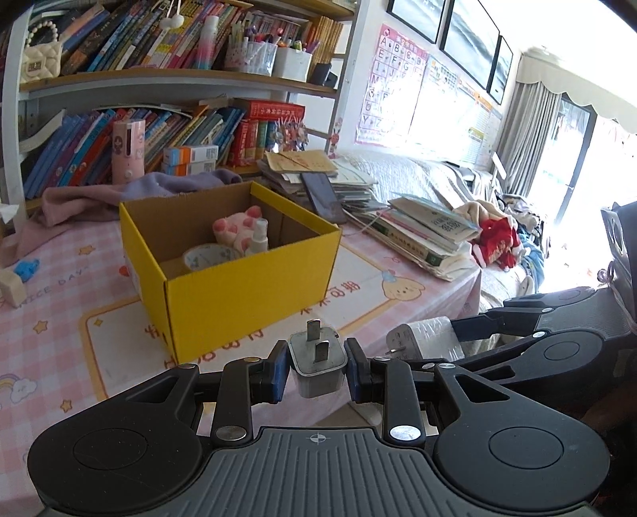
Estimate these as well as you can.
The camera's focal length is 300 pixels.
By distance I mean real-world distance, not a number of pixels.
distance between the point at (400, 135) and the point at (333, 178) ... 114.1 centimetres
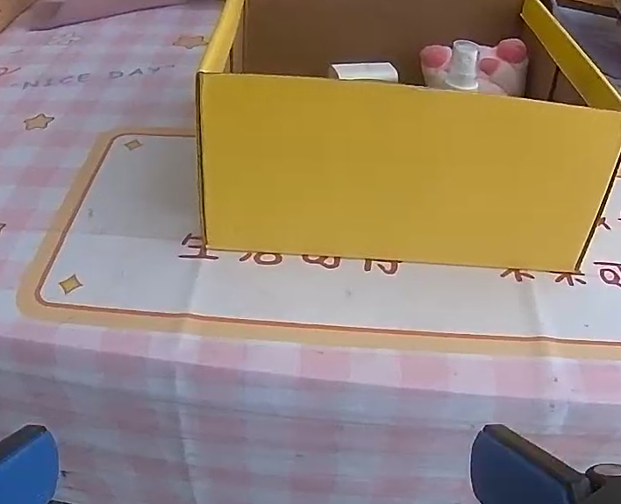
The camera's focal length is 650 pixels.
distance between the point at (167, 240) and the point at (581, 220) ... 26.0 centimetres
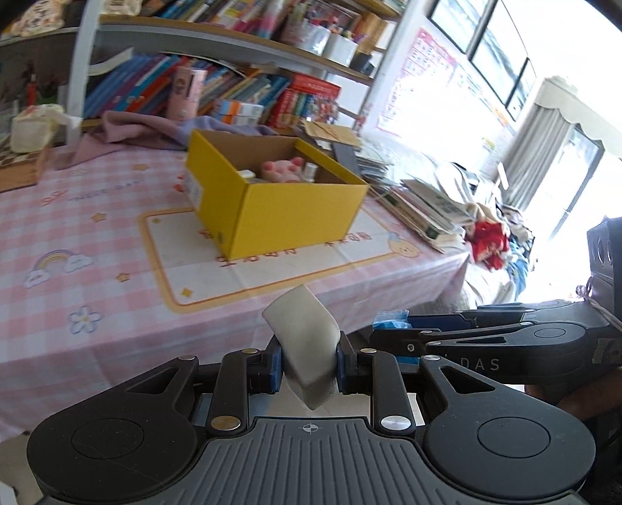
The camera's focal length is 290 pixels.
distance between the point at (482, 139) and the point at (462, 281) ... 220.5 centimetres
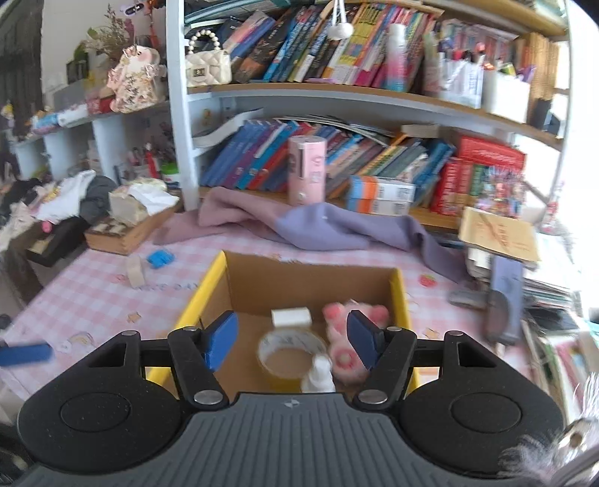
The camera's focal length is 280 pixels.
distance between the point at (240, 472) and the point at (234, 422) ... 1.3 centimetres
